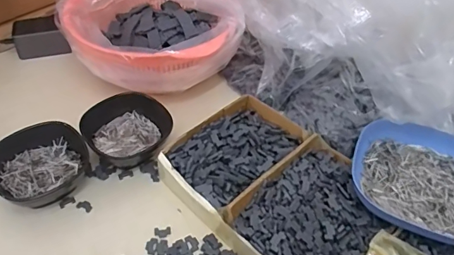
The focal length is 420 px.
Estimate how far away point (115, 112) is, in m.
0.521
